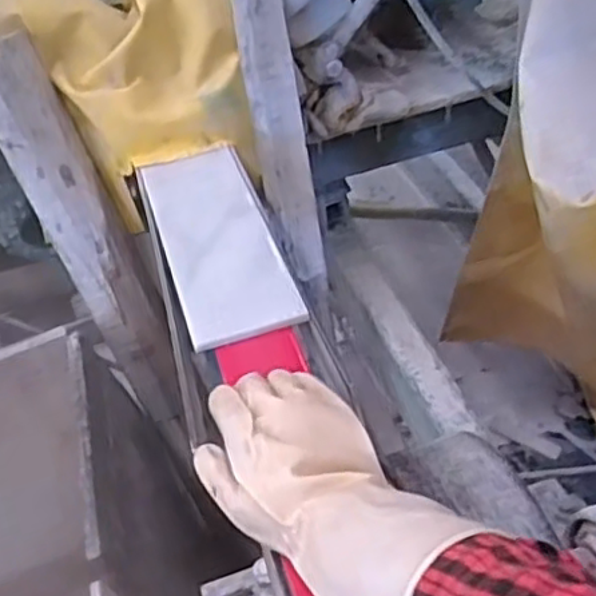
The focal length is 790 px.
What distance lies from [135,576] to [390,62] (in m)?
0.73

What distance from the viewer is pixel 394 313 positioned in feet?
3.50

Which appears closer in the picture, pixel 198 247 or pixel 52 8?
pixel 198 247

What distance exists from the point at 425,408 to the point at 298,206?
28.7 centimetres

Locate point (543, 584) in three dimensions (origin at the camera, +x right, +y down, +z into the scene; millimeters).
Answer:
(98, 115, 323)

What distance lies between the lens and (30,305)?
161.4 cm

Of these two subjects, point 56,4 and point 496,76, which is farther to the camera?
point 496,76

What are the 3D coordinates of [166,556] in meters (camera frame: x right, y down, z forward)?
(-0.154, 0.302, 0.916)

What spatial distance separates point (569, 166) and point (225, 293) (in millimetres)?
434

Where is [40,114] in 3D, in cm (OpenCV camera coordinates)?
(-28.2, -20.2, 84.5)

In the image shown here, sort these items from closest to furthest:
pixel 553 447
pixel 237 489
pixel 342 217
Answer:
pixel 237 489 → pixel 342 217 → pixel 553 447

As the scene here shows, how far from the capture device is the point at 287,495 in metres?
0.49

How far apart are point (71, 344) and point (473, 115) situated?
0.64 m

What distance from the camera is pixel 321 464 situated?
0.50m

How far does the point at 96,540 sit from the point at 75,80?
49.8 cm

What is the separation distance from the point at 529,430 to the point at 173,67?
3.203 ft

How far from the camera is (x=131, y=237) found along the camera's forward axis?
3.104 feet

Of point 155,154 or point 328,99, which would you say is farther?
point 328,99

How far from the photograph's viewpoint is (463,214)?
1.56 m

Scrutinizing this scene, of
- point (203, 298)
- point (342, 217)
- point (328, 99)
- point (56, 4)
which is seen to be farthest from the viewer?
point (342, 217)

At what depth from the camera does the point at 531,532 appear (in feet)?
1.74

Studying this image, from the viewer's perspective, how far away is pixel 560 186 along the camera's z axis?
87.8 centimetres

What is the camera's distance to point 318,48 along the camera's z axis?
3.156 ft
